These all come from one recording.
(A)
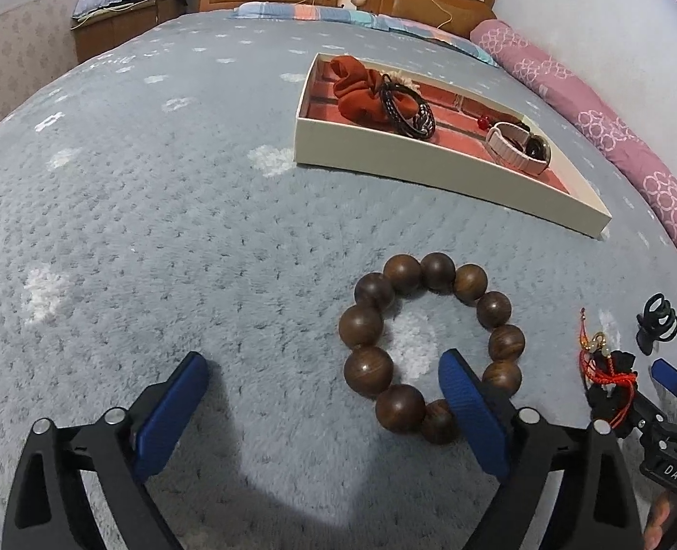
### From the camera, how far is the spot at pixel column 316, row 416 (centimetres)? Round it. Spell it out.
eleven centimetres

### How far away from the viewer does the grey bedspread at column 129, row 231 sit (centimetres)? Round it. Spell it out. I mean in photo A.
fourteen centimetres

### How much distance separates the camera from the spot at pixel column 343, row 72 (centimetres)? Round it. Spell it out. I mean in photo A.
twenty-four centimetres

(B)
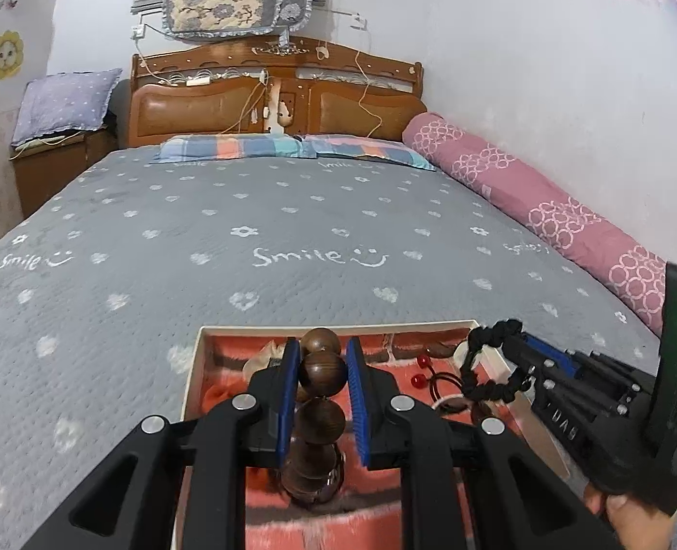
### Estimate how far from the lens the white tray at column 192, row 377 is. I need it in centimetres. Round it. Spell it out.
twenty-three centimetres

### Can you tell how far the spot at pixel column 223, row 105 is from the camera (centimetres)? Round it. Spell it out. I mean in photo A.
twenty-five centimetres

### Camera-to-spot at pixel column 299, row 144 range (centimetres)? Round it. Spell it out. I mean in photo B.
one hundred twenty centimetres

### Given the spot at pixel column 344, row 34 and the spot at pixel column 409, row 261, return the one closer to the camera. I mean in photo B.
the spot at pixel column 409, row 261

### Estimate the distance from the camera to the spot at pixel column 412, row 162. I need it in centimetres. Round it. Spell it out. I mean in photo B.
one hundred thirty-three centimetres

